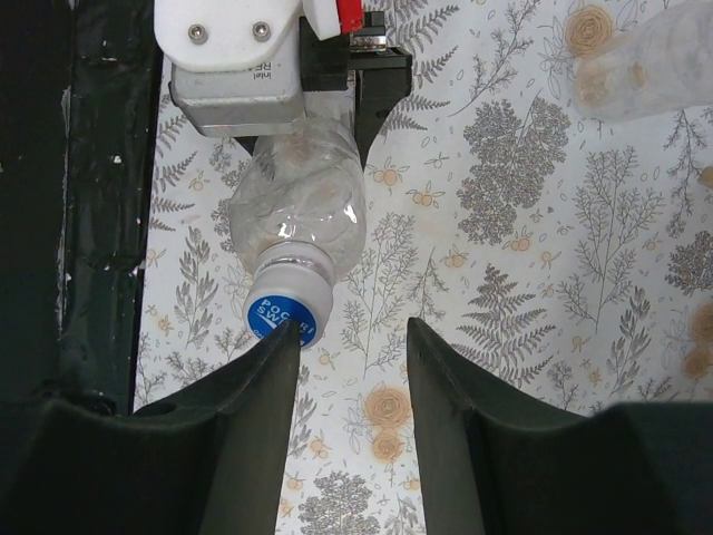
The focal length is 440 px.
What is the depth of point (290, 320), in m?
0.14
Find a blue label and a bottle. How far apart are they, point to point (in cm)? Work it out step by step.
Blue label: pixel (269, 311), depth ≈ 14.9 cm
Bottle: pixel (652, 69), depth ≈ 26.2 cm
Offset in the image plane ≈ 24.9 cm
Depth offset = 26.2 - 14.9 = 11.3 cm
Distance = √(offset in the image plane² + depth offset²) = √(24.9² + 11.3²) = 27.3 cm
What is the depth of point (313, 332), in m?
0.15
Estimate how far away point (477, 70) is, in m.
0.36
